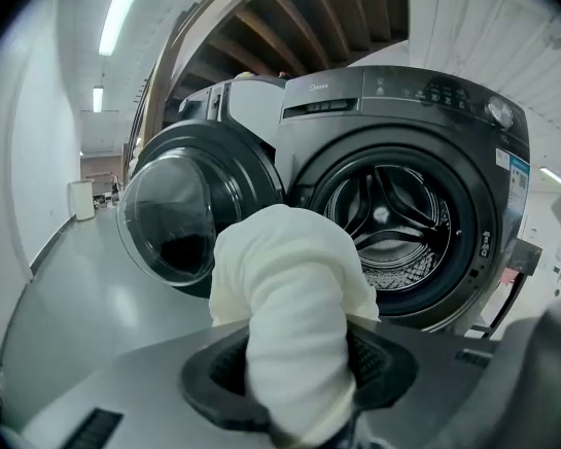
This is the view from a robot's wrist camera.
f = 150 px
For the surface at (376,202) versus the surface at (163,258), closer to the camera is the surface at (163,258).
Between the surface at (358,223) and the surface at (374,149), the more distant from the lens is the surface at (358,223).
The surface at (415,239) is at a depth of 562 millimeters.
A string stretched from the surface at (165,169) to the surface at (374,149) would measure 421 millimeters.
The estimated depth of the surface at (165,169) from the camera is 280 millimeters.
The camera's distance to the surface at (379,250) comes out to 666 millimeters.
